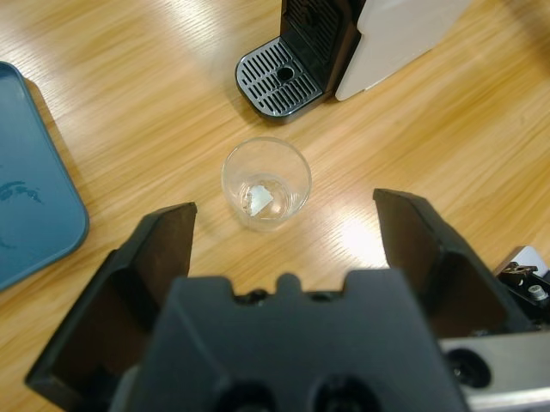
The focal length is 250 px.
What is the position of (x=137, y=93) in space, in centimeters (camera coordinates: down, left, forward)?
(-14.5, 16.1, 28.5)

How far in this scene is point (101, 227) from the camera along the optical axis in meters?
0.26

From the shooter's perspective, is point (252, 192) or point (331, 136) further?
point (331, 136)

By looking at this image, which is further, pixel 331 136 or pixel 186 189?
pixel 331 136

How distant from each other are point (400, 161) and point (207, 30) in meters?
0.28

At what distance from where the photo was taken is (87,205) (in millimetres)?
262

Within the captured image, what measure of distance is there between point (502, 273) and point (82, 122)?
494 mm

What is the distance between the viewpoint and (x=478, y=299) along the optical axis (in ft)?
0.22

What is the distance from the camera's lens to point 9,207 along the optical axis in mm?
251

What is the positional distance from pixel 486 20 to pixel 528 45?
3.00 inches

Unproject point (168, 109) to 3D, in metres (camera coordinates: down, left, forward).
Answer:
(-0.127, 0.126, 0.286)

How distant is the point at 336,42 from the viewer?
221mm

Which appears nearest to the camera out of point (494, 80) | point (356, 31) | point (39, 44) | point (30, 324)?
point (356, 31)

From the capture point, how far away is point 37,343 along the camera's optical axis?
0.24 m

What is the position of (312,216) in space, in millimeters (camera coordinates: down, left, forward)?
(-7, -35, 287)

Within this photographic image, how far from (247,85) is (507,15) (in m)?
0.42

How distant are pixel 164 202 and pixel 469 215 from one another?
35.3 centimetres

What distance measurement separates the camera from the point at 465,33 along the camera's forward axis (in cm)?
34.8

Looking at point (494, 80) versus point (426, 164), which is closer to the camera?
point (426, 164)

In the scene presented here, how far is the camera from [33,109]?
26.5 centimetres

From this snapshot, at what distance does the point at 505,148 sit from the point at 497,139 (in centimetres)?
1.6

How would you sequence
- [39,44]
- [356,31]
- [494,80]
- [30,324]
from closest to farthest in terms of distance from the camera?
[356,31]
[30,324]
[39,44]
[494,80]

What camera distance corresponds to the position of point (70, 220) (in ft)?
0.84
